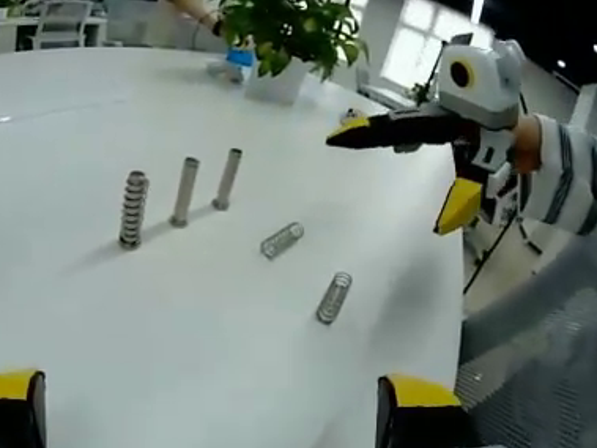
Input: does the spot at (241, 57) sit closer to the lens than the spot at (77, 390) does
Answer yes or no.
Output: No
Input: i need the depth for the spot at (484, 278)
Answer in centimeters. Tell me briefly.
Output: The spot at (484, 278) sits about 246.6 cm away.
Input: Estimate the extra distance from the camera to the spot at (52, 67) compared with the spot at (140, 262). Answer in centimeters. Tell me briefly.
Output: The spot at (52, 67) is 34.5 cm farther back.
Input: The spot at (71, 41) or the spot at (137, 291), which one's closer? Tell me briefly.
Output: The spot at (137, 291), it seems.
